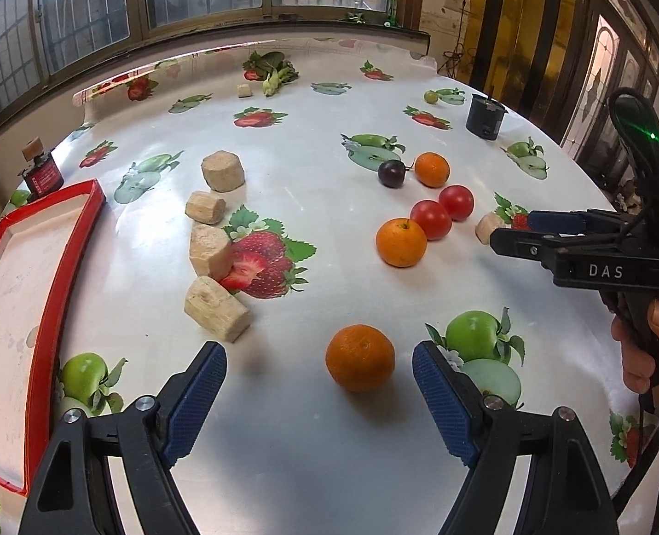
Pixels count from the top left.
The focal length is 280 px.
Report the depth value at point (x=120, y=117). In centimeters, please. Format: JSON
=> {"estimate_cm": 40.5}
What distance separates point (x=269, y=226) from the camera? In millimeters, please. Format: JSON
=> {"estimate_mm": 219}
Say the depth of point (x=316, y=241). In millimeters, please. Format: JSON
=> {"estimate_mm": 212}
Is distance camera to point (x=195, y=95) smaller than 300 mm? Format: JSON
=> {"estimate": false}
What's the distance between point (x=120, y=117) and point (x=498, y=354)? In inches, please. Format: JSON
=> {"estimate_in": 27.6}
